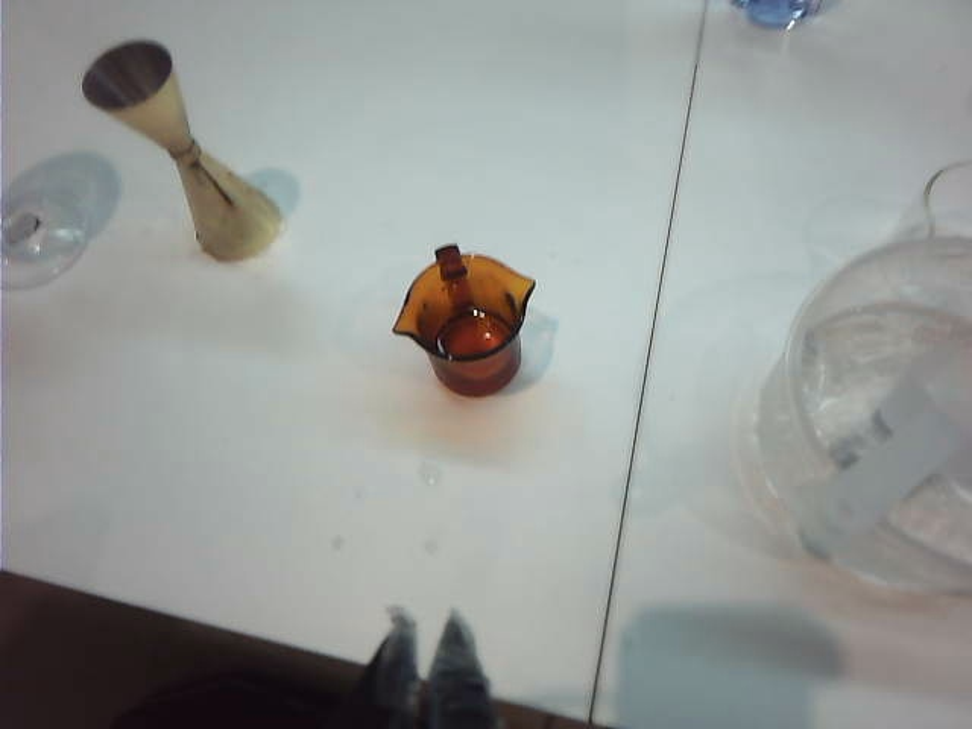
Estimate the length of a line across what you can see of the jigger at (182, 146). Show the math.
True span ≈ 12.9 cm
Endpoints: (108, 50), (262, 249)
Span in pixels = √((262 − 108)² + (249 − 50)²) = 252 px
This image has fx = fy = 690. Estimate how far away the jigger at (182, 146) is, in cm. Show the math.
Depth = focal length × true span ÷ span in pixels = 690 × 12.9 ÷ 252 = 35.3 cm
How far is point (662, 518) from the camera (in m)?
0.34
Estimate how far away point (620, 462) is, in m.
0.36
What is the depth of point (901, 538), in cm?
26.3
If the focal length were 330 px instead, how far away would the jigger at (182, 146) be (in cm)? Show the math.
Depth = focal length × true span ÷ span in pixels = 330 × 12.9 ÷ 252 = 16.9 cm
